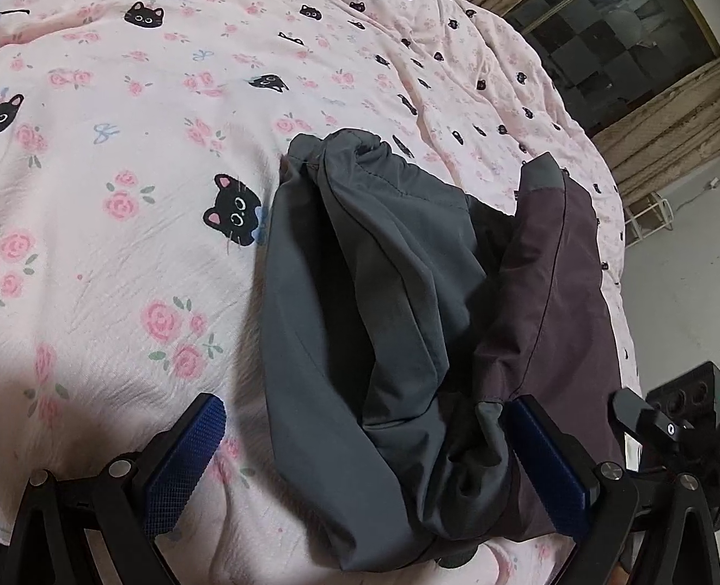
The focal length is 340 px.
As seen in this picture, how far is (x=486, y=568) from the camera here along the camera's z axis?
10.9 centimetres

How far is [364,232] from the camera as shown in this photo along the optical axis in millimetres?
110

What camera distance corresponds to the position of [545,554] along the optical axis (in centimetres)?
14.0

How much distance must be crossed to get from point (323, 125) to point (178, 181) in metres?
0.12

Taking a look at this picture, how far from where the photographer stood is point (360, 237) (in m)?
0.11

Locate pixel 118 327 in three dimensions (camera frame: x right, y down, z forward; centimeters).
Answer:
(-6.7, 0.9, 7.5)

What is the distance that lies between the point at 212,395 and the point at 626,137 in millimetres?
2323

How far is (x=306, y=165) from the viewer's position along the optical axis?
0.14m

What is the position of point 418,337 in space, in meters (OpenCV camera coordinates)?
(0.018, 0.013, 0.099)

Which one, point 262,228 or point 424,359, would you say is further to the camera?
point 262,228

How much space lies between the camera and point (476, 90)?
0.62 meters

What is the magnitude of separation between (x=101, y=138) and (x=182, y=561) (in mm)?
150

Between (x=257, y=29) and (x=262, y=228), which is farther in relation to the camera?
(x=257, y=29)

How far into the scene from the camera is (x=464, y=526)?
3.26 inches

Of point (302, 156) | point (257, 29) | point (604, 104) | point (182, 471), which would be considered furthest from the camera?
point (604, 104)

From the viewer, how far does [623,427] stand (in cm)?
11.1

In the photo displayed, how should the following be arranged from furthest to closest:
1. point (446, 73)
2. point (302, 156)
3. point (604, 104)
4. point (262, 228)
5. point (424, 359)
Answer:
point (604, 104) → point (446, 73) → point (302, 156) → point (262, 228) → point (424, 359)

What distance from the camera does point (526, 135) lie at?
65.2cm

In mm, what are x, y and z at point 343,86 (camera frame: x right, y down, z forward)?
(-14, -182, 255)

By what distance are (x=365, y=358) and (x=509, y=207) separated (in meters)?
0.34

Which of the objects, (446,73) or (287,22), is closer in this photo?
(287,22)

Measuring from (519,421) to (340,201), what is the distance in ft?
0.31

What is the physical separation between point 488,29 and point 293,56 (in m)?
0.70
